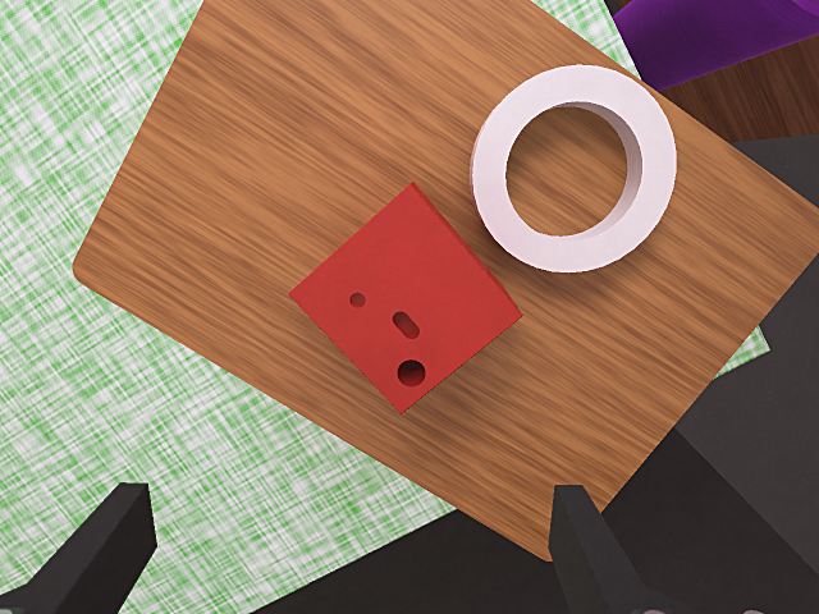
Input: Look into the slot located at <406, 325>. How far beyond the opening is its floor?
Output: 0.8 cm
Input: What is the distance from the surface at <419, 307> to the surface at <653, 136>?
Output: 16.2 cm
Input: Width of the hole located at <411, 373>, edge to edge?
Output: 1.5 cm
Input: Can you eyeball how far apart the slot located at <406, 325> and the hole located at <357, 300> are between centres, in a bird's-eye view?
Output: 2.7 cm
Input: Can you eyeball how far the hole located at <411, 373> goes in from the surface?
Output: 2.5 cm
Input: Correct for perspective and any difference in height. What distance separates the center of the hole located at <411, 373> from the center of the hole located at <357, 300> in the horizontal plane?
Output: 4.7 cm
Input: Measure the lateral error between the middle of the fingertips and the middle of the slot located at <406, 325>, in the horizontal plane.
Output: 0.6 cm
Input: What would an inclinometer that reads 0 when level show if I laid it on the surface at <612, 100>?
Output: 1°
